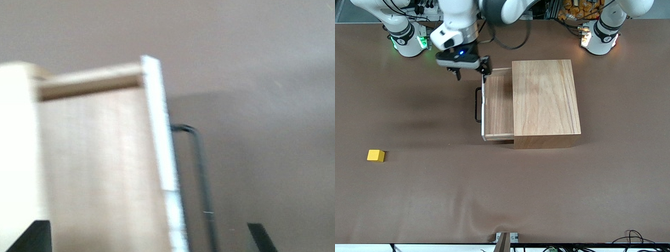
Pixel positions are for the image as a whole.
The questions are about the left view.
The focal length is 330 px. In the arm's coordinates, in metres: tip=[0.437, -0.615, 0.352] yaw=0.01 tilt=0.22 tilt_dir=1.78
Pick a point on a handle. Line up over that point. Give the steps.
Handle: pixel (205, 199)
Spot straight below the gripper: (166, 203)
Gap right in the image ≈ 0.050 m
Gap up in the image ≈ -0.020 m
Image right, in the arm's axes = (cos(yaw), sin(yaw)) = (cos(0.01), sin(0.01)) = (1.000, 0.010)
Image up, in the arm's axes = (-sin(yaw), cos(yaw)) = (-0.010, 1.000)
Move = gap right · image right + gap up · image up = 0.050 · (1.000, 0.010) + (-0.020) · (-0.010, 1.000) = (0.050, -0.019) m
New position = tip + move = (0.437, -0.615) + (0.050, -0.019) = (0.487, -0.634) m
Length of the move = √(0.050² + (-0.019)²) = 0.053 m
Lined up already (within 0.02 m)? 0.053 ≥ 0.02, so no
